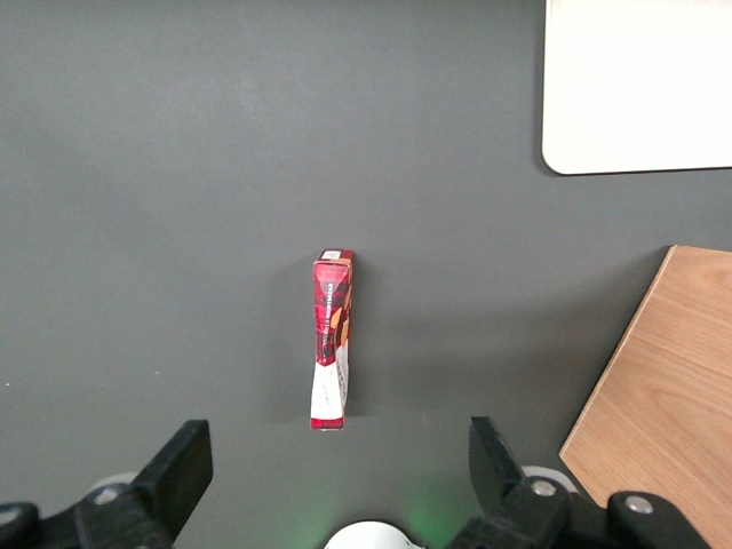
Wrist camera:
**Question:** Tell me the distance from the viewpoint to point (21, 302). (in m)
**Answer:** 0.603 meters

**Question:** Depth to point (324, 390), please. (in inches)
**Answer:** 19.5 inches

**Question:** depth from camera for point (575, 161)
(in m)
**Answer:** 0.589 meters

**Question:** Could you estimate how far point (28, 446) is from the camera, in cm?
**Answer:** 64.6 centimeters

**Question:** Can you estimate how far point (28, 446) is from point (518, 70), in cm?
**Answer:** 86.3 centimeters

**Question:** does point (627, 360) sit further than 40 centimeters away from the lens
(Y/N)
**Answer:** Y

